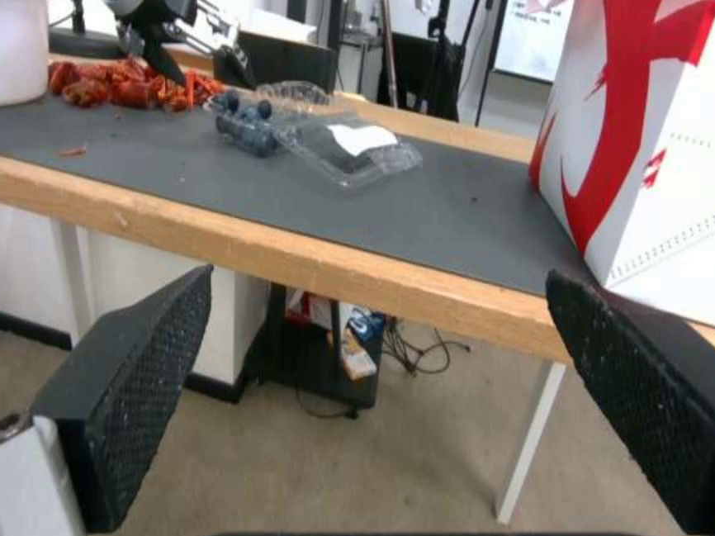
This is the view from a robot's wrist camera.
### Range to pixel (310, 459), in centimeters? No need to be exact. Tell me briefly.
In this image, the depth of pixel (310, 459) is roughly 117 centimeters.

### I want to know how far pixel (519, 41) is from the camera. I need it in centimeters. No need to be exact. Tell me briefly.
The distance between the lens and pixel (519, 41) is 242 centimeters.

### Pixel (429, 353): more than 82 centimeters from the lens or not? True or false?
True

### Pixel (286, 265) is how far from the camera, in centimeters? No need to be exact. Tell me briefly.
Pixel (286, 265) has a depth from the camera of 29 centimeters.

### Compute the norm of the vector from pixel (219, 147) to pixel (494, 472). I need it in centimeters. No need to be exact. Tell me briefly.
Taking depth into account, pixel (219, 147) and pixel (494, 472) are 115 centimeters apart.

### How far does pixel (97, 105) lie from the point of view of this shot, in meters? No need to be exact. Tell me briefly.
Along the camera's viewing axis, pixel (97, 105) is 0.49 meters out.

